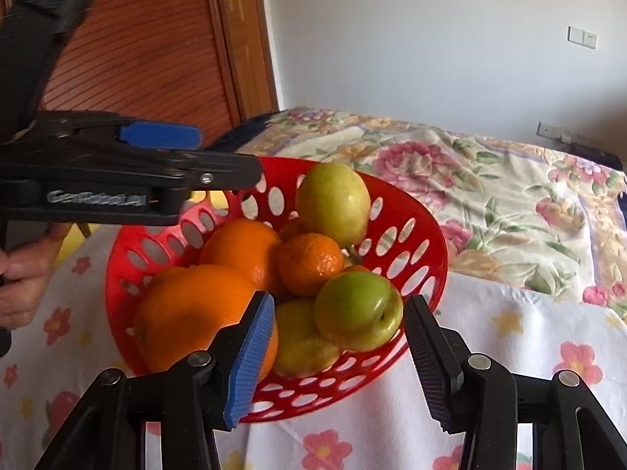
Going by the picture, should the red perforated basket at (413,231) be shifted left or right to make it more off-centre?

right

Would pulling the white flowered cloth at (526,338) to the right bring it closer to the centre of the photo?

no

